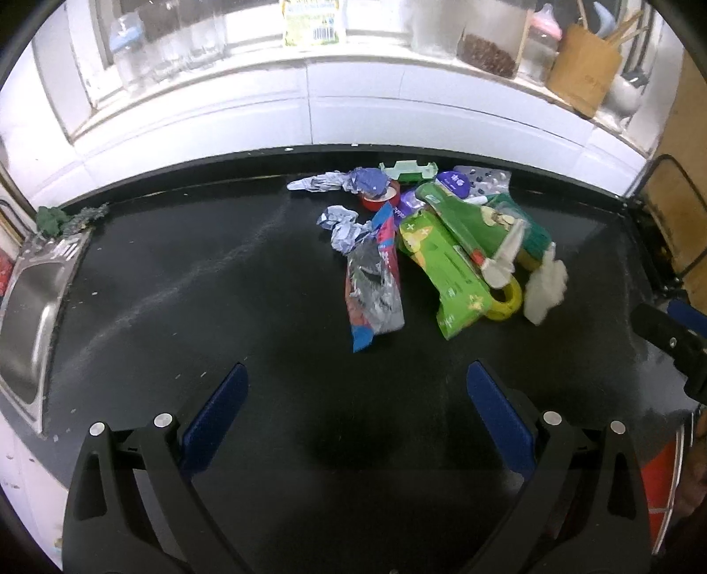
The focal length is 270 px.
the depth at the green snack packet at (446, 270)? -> 238mm
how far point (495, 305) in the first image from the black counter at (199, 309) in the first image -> 314mm
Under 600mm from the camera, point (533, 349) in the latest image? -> yes
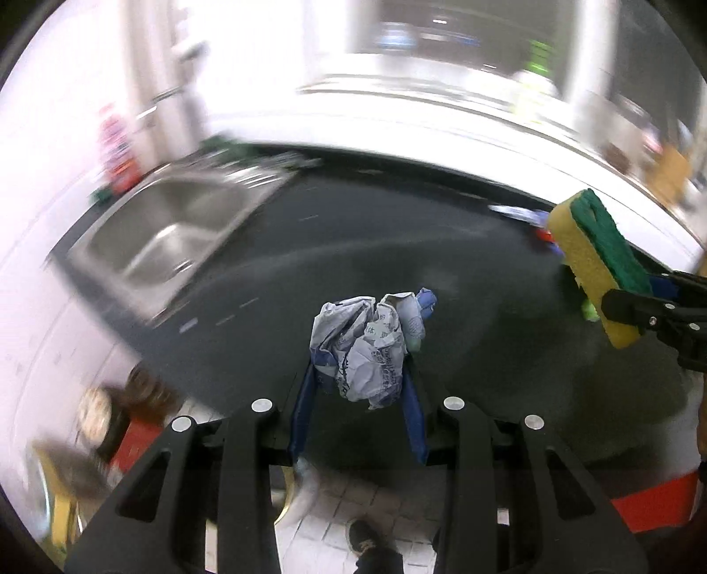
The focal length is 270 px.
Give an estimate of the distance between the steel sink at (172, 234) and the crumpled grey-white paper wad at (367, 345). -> 798mm
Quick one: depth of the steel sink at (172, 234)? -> 662mm
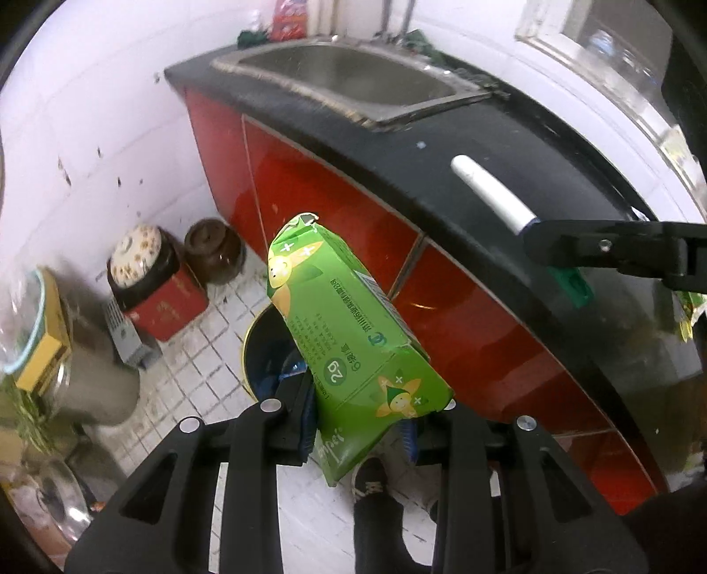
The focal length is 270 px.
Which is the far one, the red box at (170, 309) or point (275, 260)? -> the red box at (170, 309)
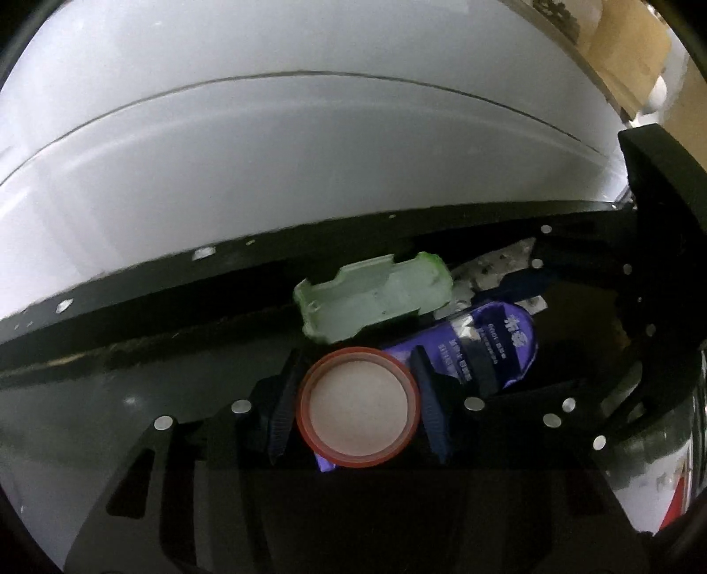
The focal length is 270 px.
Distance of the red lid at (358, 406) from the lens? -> 103mm
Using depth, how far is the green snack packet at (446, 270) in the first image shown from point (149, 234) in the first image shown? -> 401mm
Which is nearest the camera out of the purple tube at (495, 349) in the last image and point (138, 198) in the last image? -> point (138, 198) in the last image
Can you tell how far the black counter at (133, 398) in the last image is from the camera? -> 98mm
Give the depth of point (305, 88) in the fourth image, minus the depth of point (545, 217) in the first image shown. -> -275mm
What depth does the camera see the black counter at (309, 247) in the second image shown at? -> 380mm
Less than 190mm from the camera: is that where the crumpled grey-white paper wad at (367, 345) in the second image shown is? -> yes
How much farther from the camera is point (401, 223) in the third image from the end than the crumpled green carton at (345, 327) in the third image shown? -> 324mm
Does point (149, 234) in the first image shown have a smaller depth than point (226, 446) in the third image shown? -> no
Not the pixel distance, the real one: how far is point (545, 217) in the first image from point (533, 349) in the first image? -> 235mm
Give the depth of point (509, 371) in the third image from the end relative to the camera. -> 259mm
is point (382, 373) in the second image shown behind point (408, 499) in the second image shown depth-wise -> no
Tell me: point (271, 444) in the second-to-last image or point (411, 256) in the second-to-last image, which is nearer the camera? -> point (271, 444) in the second-to-last image
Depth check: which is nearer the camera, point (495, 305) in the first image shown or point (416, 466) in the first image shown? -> point (416, 466) in the first image shown
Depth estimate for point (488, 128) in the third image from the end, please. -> 388mm
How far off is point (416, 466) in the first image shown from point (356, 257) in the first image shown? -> 192mm
